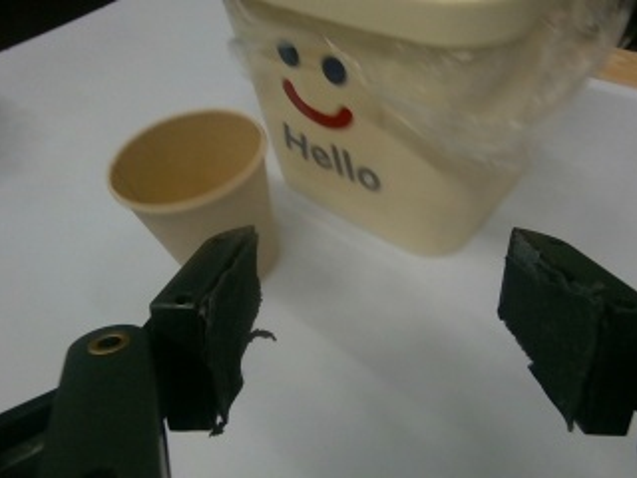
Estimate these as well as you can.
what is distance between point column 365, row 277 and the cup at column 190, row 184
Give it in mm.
111 millimeters.
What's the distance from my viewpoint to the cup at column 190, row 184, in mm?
244 millimeters.
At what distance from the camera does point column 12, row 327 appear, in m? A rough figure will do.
0.26 meters.
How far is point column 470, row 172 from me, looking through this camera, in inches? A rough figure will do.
8 inches.
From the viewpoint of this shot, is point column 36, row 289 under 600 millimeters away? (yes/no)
Yes.
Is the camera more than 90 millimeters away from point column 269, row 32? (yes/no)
Yes.
